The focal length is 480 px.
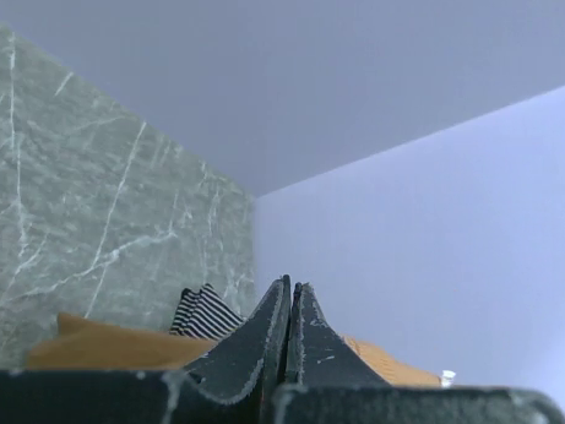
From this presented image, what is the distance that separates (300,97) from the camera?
0.86m

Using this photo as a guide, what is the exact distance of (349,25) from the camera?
0.72 metres

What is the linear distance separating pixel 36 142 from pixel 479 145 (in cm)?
74.9

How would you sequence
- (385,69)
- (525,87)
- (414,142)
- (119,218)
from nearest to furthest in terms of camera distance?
(119,218), (385,69), (525,87), (414,142)

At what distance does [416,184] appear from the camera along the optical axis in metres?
0.95

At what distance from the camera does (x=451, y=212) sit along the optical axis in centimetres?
88.6

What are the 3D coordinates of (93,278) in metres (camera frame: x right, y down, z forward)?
(-0.262, 0.093, 0.680)

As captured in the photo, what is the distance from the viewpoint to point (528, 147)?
85.0cm

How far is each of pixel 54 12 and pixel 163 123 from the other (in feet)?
0.85

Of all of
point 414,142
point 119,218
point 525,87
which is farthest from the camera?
point 414,142

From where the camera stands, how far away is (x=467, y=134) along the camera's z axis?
3.040ft

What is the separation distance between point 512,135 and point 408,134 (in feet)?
0.65

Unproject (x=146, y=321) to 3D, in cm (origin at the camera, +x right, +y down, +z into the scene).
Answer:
(-20.6, 16.7, 73.7)

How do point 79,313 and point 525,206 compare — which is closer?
point 79,313

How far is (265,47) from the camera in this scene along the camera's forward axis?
0.75 m

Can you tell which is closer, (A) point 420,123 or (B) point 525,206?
(B) point 525,206

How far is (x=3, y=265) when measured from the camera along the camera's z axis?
22.66 inches

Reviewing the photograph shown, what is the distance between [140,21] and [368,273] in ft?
1.92

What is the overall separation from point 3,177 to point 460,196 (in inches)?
28.85

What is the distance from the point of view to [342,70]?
0.80 meters

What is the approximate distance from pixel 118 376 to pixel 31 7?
0.76m

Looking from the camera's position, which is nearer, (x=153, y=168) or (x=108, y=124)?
(x=108, y=124)

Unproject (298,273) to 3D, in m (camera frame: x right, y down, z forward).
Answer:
(0.035, 0.132, 1.020)
